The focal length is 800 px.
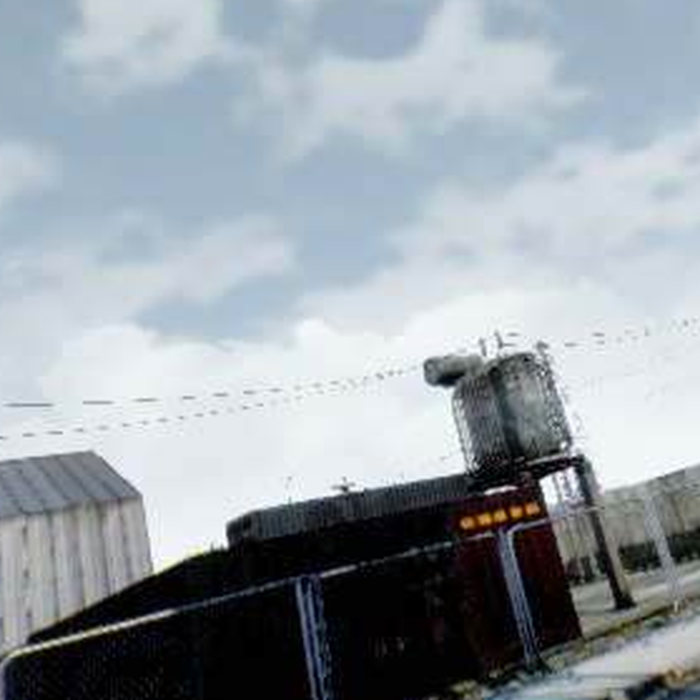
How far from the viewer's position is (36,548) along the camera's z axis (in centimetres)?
5559

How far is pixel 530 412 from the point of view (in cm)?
2139

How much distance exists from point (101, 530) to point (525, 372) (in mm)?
42539

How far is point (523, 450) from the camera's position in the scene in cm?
2134

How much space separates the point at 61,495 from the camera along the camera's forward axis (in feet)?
196

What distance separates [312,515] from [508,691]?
2419 centimetres

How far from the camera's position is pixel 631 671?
463 inches

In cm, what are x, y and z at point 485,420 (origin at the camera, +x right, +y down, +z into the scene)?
(385, 174, 2255)

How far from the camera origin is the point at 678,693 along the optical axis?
10534mm

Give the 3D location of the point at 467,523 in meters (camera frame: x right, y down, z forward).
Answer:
(2.52, 3.30, 17.15)

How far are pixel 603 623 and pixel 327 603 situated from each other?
7.21m

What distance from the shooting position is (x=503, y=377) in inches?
859

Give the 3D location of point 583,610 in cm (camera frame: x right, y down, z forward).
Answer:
(665, 693, 2364)

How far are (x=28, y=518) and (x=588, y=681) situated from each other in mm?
50046

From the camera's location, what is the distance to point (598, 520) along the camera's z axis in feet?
69.3

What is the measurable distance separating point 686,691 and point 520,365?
38.7 ft

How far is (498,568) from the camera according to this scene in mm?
17126
